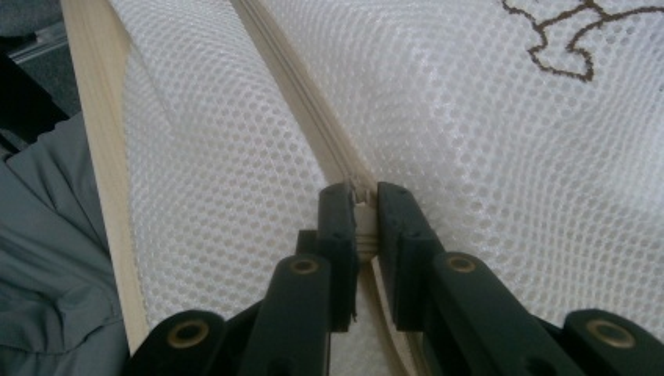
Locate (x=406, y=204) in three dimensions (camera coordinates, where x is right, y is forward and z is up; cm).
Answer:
(1.9, 8.6, -0.4)

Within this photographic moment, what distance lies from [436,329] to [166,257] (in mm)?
84

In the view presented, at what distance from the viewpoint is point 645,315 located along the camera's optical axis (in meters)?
0.098

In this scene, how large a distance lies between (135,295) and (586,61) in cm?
19.0

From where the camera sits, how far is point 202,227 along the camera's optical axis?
105 millimetres

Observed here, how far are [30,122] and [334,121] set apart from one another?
416mm

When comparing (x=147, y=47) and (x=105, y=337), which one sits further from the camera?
(x=105, y=337)

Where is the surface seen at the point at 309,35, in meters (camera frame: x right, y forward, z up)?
(-0.008, 0.128, 0.057)

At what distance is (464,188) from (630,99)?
7.7 centimetres

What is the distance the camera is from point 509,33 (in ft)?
0.372

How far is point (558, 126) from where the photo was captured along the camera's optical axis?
0.112 meters

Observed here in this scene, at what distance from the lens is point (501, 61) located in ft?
0.370

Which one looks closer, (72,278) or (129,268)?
(129,268)

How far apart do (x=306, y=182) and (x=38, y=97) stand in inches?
15.94

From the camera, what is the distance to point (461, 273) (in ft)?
0.212

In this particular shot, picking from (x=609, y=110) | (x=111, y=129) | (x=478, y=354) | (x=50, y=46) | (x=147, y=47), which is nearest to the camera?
(x=478, y=354)

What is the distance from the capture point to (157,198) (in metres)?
0.119

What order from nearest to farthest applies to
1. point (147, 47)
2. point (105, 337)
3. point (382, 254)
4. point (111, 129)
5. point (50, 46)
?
point (382, 254) → point (147, 47) → point (111, 129) → point (105, 337) → point (50, 46)

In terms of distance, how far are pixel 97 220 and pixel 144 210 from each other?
134mm

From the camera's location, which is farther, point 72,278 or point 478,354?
point 72,278

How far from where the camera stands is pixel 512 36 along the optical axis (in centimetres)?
11.3

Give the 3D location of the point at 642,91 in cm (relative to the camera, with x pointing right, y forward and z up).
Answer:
(10.5, 11.4, 3.3)

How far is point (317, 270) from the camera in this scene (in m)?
0.066
